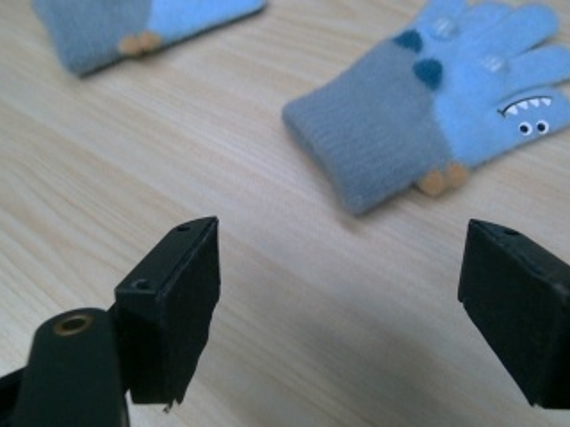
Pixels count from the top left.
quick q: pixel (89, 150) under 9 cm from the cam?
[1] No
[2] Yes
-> 1
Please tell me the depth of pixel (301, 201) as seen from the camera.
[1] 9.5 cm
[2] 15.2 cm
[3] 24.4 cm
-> 2
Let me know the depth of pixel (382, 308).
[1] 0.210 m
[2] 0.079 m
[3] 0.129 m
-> 3
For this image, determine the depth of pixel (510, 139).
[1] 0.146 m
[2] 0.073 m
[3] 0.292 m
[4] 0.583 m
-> 1
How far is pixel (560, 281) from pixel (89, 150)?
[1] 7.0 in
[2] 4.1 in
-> 1
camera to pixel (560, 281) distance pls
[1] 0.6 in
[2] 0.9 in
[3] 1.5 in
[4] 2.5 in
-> 4
